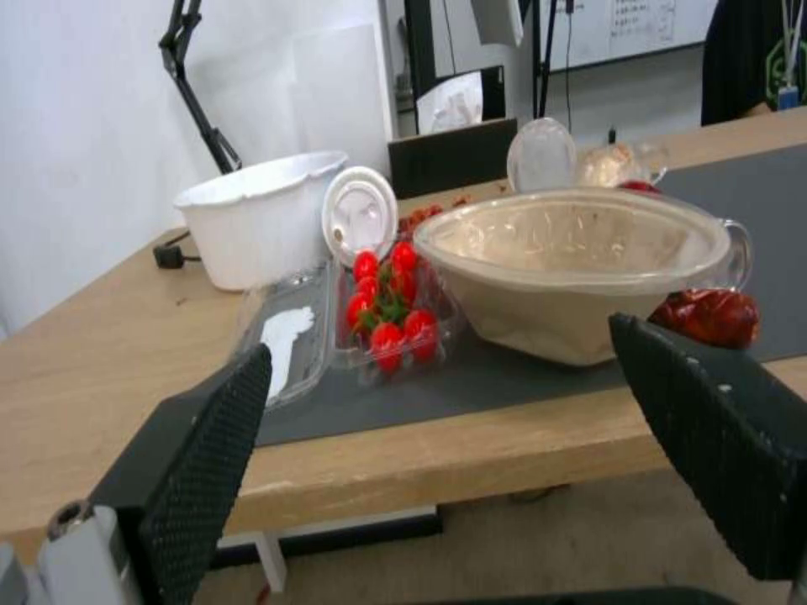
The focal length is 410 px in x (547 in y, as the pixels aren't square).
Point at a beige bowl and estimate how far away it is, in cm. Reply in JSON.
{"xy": [570, 284], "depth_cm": 21.5}
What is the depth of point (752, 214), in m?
0.419
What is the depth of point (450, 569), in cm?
103.8
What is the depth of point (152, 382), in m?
0.364
